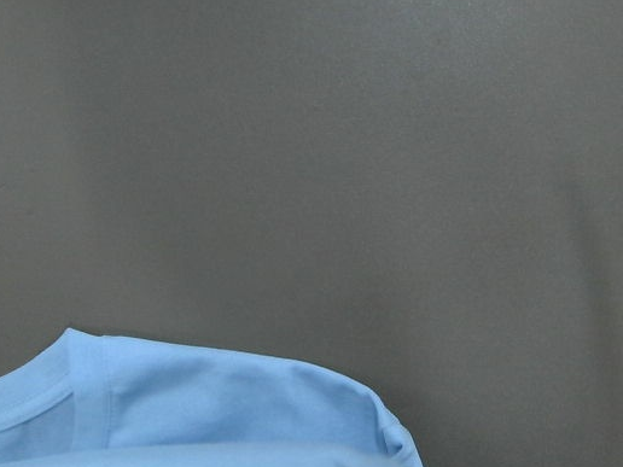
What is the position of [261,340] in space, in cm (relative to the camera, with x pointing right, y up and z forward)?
(-2.3, -4.9, 25.7)

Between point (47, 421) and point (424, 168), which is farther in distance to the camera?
point (47, 421)

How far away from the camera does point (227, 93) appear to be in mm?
262

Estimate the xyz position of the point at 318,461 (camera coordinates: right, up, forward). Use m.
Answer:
(0.002, -0.071, 0.175)

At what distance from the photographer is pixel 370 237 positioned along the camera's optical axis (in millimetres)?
250

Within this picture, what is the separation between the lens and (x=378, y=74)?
0.251 metres

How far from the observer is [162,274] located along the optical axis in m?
0.265

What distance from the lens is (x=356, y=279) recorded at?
0.251 metres

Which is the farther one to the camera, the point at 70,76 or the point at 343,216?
the point at 70,76

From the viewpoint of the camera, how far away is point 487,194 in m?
0.242

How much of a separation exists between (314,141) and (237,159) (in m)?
0.037

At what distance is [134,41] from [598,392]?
0.863ft

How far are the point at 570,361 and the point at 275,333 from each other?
12.7 cm

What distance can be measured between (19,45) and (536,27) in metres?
0.248

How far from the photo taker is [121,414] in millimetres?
262

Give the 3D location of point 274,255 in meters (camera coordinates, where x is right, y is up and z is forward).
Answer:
(-0.017, -0.010, 0.257)

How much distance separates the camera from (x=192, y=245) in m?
0.263

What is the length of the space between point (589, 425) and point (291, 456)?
0.134 metres

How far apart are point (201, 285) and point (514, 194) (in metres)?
0.147

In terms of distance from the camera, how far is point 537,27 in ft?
0.787

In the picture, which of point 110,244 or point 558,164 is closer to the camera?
point 558,164
